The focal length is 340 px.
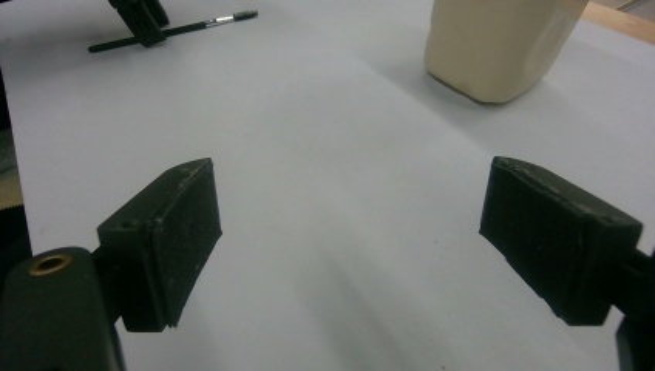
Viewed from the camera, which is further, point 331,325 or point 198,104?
point 198,104

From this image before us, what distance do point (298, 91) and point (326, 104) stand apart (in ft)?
0.10

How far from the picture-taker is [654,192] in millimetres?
200

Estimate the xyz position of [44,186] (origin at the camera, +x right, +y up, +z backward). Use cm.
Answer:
(-19.1, 0.0, -22.5)

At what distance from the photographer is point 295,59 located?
310 mm

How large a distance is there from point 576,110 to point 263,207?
0.24 meters

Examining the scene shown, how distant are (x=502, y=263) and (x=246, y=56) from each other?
0.28 meters

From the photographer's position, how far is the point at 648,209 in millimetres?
192

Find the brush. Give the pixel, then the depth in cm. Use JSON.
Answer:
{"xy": [196, 25], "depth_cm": 35.5}

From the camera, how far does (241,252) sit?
18.6cm

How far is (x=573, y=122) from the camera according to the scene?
9.56 inches

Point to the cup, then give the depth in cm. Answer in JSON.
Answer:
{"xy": [495, 47], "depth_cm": 22.0}

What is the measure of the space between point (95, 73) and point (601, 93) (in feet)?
1.44

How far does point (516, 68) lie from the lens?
22.7cm

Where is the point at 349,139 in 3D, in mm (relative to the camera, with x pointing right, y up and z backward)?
(17, 33, -240)

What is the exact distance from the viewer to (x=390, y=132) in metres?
0.24

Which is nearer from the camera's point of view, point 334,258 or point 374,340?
point 374,340

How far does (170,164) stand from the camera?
9.14 inches

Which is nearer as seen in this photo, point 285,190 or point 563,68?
point 285,190
